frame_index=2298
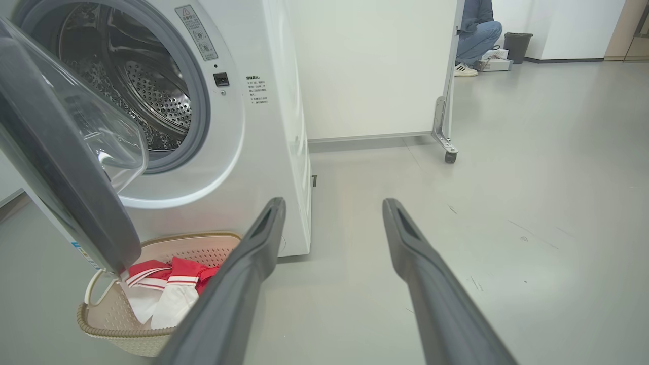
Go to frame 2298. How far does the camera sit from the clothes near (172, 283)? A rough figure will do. 0.44 m.
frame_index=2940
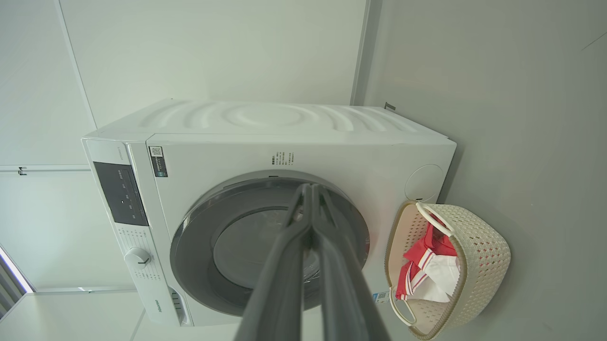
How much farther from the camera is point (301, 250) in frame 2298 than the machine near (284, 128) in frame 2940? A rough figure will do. 0.10 m.
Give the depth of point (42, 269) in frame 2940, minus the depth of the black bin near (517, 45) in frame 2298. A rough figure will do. -1.29 m.
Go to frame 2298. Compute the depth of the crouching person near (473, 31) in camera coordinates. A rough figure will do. 1.85 m.
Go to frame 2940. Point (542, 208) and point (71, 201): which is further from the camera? Point (71, 201).
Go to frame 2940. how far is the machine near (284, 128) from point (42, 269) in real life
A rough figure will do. 1.35 m.
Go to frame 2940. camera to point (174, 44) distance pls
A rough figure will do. 0.75 m.
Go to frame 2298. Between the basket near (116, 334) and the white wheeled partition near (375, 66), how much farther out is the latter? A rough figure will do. 0.52 m.
